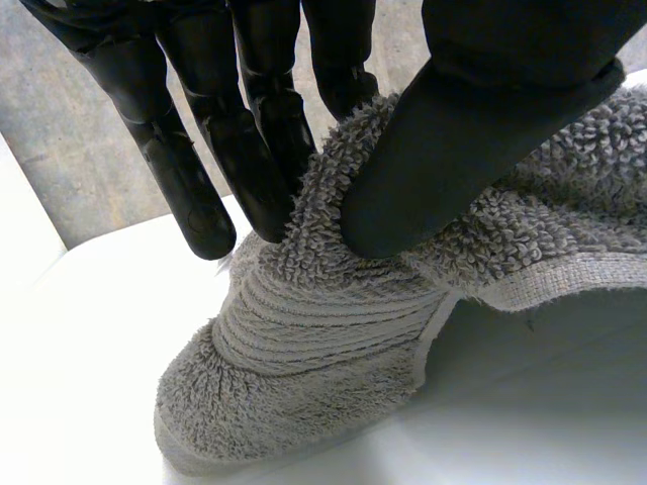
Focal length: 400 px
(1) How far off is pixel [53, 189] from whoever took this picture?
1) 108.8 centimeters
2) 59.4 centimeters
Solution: 2)
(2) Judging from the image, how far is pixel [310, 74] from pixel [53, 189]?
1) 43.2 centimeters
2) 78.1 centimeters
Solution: 1)
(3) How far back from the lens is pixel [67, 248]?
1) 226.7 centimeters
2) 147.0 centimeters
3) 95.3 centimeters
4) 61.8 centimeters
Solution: 4)
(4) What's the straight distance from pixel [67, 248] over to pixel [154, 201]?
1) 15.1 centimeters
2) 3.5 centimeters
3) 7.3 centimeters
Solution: 1)
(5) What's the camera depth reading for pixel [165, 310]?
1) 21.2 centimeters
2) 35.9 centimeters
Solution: 2)
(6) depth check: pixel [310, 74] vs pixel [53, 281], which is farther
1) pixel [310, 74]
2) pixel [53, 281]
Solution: 1)
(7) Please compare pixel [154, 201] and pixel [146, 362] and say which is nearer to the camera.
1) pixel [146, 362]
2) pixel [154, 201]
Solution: 1)
